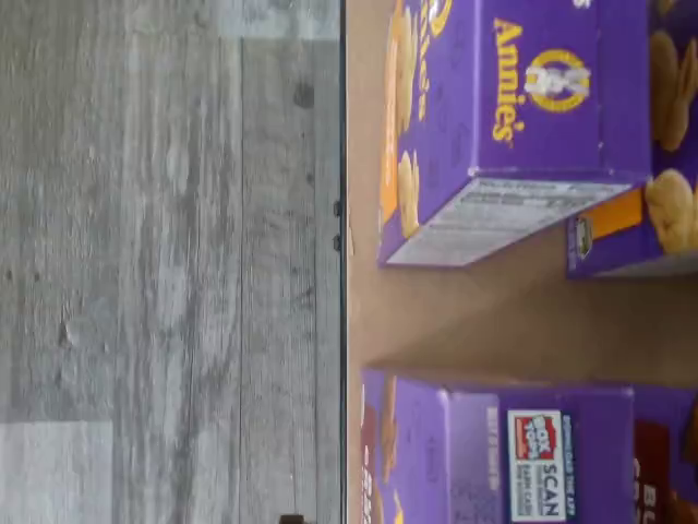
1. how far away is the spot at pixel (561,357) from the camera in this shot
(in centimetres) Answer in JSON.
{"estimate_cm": 36.0}
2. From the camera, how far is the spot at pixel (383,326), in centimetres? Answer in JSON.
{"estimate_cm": 35.7}
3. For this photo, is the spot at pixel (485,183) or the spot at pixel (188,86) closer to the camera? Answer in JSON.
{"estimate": "spot at pixel (485,183)"}
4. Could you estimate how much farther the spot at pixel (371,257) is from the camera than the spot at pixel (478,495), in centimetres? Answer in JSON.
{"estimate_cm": 21.0}
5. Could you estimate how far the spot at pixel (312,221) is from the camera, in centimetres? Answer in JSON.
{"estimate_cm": 42.8}
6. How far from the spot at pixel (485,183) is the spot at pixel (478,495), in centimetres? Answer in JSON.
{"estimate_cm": 7.7}
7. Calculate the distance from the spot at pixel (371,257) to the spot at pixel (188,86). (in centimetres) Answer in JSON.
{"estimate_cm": 17.7}
